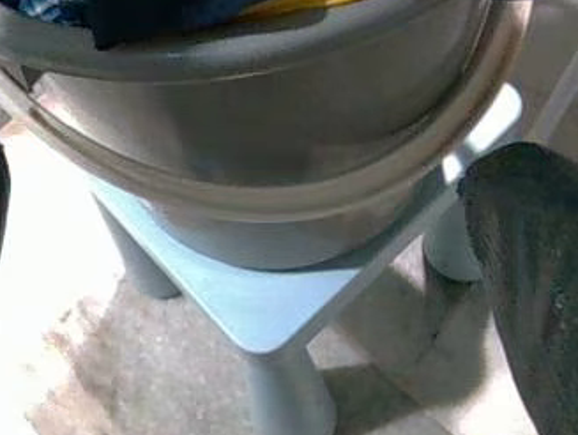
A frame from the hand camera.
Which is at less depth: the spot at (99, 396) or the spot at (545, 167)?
the spot at (545, 167)
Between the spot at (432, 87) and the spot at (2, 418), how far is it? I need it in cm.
about 66.0 centimetres
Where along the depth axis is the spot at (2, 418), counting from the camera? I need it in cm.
about 78.6 centimetres
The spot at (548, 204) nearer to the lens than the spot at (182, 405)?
yes
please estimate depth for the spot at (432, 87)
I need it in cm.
about 33.5 centimetres
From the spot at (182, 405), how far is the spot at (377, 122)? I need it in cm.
about 53.2 centimetres
